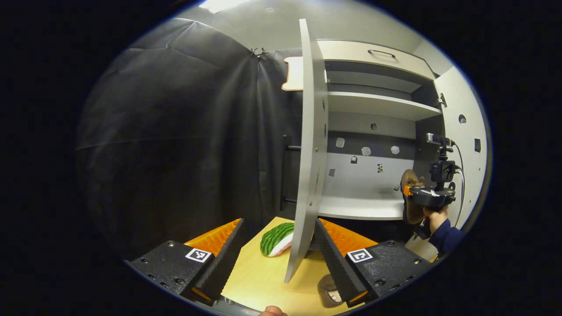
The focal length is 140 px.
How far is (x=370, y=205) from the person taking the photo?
442mm

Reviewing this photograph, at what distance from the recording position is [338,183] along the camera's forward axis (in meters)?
0.59

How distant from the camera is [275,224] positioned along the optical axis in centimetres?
83.7

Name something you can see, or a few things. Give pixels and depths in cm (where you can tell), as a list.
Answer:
- tall pale grey shoe cabinet [373, 105]: 36.5 cm
- dark blue sleeve [447, 238]
- light yellow wooden table [259, 276]

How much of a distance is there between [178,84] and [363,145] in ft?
2.52

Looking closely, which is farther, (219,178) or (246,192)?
(246,192)

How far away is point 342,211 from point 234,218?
50.4 centimetres

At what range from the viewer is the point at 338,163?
0.57 metres

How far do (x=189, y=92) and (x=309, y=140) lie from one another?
48.2 centimetres

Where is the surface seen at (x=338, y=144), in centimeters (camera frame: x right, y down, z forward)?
(24.3, -7.2, 55.9)

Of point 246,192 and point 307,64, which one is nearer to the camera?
point 307,64

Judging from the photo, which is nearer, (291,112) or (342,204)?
(342,204)

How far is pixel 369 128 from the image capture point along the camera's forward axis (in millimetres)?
494

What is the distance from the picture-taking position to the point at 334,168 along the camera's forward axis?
587 millimetres

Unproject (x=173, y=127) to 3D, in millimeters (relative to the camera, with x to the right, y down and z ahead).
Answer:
(-351, -118, 344)

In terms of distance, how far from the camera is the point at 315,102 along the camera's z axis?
19.3 centimetres

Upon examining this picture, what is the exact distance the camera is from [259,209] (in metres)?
0.85

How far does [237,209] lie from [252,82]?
83.3 centimetres
